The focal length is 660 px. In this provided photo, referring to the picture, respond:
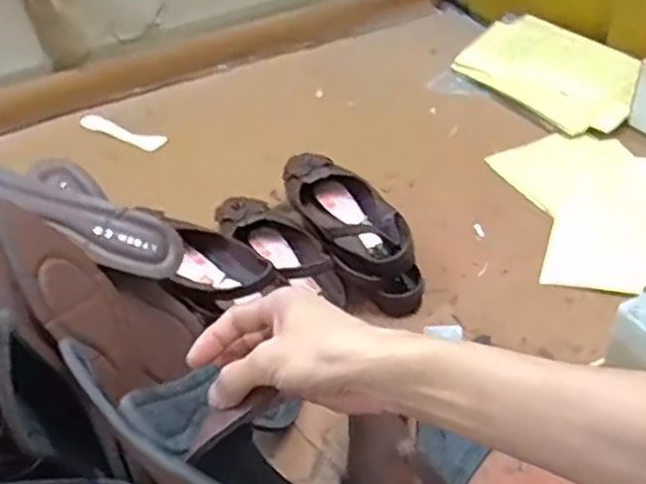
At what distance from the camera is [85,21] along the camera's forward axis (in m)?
1.244

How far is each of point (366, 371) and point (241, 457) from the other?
179mm

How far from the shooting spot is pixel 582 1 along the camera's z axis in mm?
1201

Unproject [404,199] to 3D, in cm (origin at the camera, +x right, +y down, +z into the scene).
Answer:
(11.7, -5.1, 92.3)

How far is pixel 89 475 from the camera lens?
0.545 metres

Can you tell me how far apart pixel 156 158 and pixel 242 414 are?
75.3cm

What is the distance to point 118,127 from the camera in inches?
45.39

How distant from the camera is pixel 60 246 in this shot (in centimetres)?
54.9

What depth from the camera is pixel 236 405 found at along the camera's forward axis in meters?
0.414

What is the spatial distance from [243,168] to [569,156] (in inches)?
19.15

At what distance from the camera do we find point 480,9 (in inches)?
56.80

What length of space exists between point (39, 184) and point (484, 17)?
3.638 ft

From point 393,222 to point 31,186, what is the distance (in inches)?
14.09

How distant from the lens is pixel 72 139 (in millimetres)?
1136

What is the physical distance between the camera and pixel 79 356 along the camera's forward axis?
50.1cm

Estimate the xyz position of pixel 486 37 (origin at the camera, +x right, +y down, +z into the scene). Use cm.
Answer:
(29.6, -34.5, 121.5)

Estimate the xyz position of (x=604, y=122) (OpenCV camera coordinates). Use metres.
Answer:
(0.452, -0.184, 1.050)

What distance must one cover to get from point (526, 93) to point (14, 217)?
0.855m
